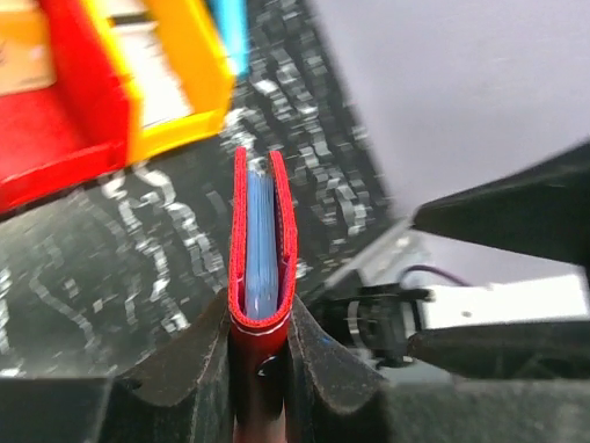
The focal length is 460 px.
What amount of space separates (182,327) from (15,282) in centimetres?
15.3

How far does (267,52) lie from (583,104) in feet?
1.30

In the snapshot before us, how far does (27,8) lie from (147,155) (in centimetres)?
14.4

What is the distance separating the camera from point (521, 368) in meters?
0.15

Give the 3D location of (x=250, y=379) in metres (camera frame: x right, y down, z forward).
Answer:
(-0.011, 0.038, 0.106)

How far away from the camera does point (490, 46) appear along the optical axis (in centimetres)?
61.4

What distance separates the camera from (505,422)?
32 millimetres

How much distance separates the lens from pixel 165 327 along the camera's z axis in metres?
0.41

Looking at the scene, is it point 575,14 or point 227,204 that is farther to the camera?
point 575,14

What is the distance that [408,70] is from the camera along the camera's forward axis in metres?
0.69

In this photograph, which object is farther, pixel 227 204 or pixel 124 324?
pixel 227 204

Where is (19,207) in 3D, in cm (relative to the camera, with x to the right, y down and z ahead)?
(-21.9, -1.2, 34.6)

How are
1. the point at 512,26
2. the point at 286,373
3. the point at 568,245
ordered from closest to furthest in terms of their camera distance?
the point at 286,373, the point at 568,245, the point at 512,26

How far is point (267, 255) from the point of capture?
11.4cm

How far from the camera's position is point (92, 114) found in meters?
0.38

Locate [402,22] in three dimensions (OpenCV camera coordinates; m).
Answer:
(0.152, -0.281, 0.668)

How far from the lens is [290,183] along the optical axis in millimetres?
586

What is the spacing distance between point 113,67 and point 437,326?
373 mm

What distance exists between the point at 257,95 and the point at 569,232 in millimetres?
444

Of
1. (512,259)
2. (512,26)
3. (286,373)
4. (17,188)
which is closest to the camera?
(286,373)

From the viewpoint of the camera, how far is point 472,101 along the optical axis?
25.51 inches

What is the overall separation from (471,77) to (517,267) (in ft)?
0.95
